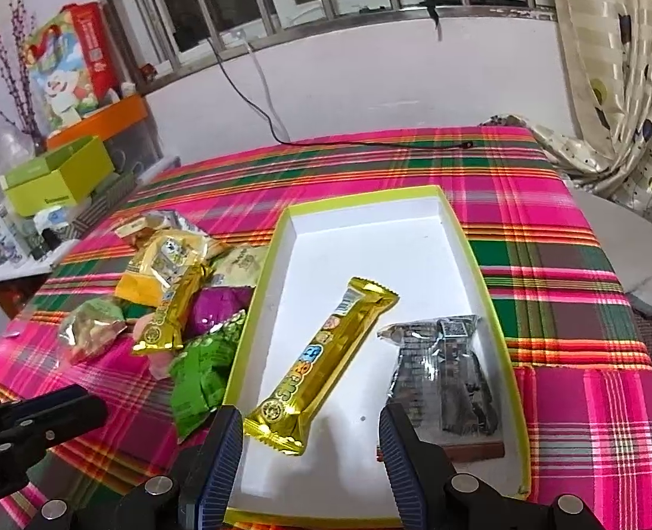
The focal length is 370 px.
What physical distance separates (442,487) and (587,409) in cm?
15.6

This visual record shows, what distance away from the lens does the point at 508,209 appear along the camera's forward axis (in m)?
0.341

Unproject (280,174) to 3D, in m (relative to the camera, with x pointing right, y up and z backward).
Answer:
(-0.068, 0.139, -0.543)

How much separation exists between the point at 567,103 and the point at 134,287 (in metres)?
0.837

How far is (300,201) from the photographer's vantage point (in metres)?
0.446

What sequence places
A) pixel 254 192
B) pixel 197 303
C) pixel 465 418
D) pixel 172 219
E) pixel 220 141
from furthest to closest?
pixel 220 141, pixel 254 192, pixel 172 219, pixel 197 303, pixel 465 418

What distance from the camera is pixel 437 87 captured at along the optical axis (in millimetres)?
685

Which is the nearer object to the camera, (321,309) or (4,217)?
(321,309)

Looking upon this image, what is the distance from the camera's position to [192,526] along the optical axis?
59mm

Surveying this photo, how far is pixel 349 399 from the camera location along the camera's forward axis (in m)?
0.206

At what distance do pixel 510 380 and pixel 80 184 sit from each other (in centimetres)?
80.8

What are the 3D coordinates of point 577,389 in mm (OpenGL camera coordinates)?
(152, -67, -172)

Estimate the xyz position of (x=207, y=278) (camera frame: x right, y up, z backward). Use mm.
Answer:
(-109, -10, -324)

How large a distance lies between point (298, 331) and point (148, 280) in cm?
15.5

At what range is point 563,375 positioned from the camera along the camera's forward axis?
0.183 metres

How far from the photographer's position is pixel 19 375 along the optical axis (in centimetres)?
31.0

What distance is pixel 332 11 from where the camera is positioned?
660mm

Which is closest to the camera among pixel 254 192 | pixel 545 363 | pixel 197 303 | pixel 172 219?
pixel 545 363

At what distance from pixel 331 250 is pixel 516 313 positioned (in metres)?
0.171

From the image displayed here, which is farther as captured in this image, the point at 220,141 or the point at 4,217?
the point at 220,141

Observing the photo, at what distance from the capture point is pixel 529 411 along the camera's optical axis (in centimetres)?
17.3

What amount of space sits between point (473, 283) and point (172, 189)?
57.9 centimetres
